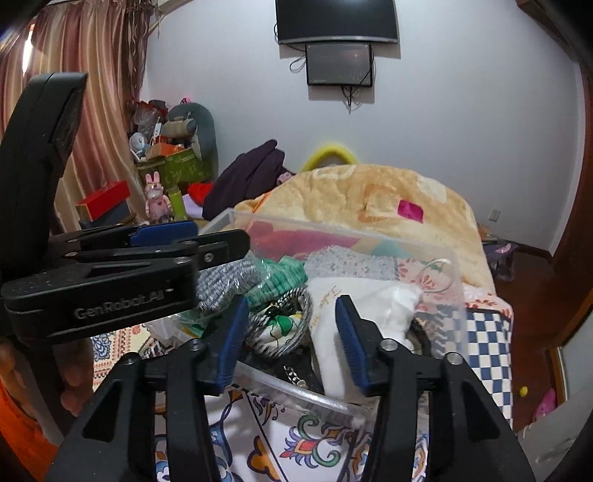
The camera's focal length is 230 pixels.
### Tell which is farther away: pixel column 391, row 106 or pixel column 330, row 165.
pixel column 330, row 165

### Tell which is farther away: pixel column 126, row 132 or pixel column 284, row 65.
pixel column 126, row 132

### Tell which is farther away: pixel column 289, row 413 or pixel column 335, row 78.
pixel column 335, row 78

### Camera-to-pixel column 242, row 117 range? Give it in inches. Digits only.
58

